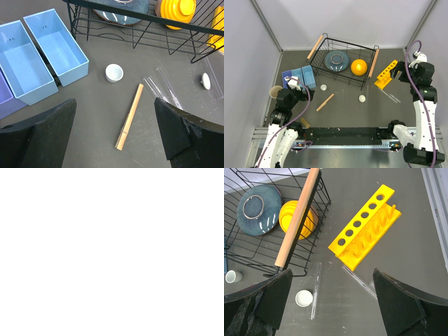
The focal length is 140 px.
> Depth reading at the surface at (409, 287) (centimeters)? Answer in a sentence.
The range from the camera to the surface at (409, 287) is 9.3cm.
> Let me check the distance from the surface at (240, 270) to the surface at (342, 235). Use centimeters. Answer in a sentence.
In the real scene, the surface at (240, 270) and the surface at (342, 235) are separated by 44.7cm, point to point.
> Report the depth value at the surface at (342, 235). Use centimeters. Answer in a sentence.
Seen from the camera, the surface at (342, 235) lies at a depth of 36.7cm.
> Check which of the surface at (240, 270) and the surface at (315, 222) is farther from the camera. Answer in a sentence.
Out of the surface at (240, 270) and the surface at (315, 222), the one further from the camera is the surface at (240, 270).
